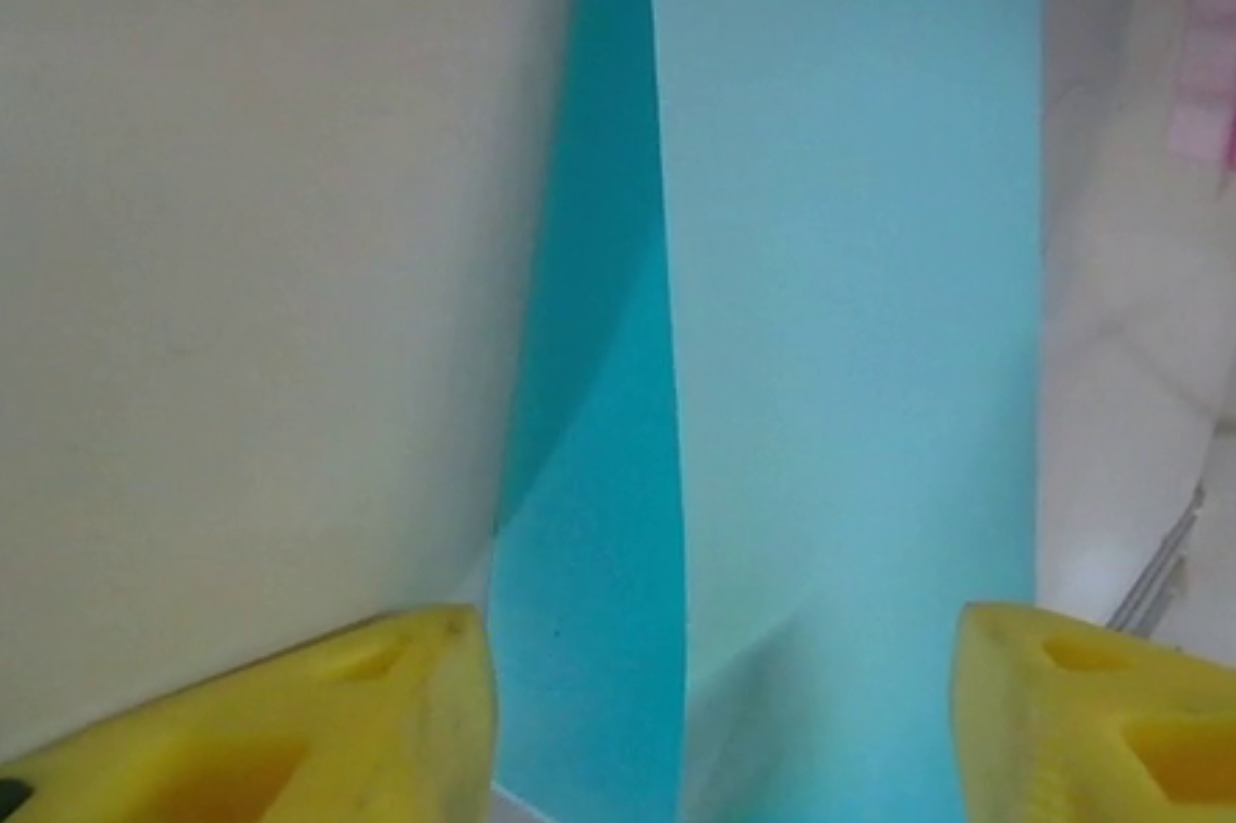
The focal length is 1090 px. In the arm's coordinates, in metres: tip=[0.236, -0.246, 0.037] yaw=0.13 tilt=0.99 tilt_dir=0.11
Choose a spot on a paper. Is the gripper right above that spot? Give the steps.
Paper: at (769, 18)
Where the gripper would land: (659, 627)
Offset right in the picture: about 0.034 m
Offset up in the picture: about 0.046 m
Picture right, in the arm's axes = (cos(yaw), sin(yaw)) = (cos(0.13), sin(0.13)) = (0.992, 0.130)
Picture up, in the arm's axes = (-sin(yaw), cos(yaw)) = (-0.130, 0.992)
Move = offset right * picture right + offset up * picture up = 0.034 * (0.992, 0.130) + 0.046 * (-0.130, 0.992) = (0.028, 0.050) m
New position = tip + move = (0.236, -0.246) + (0.028, 0.050) = (0.264, -0.196) m
Length of the move = sqrt(0.028^2 + 0.050^2) = 0.057 m
Lined up (within 0.02 m)? 0.057 >= 0.02, so no
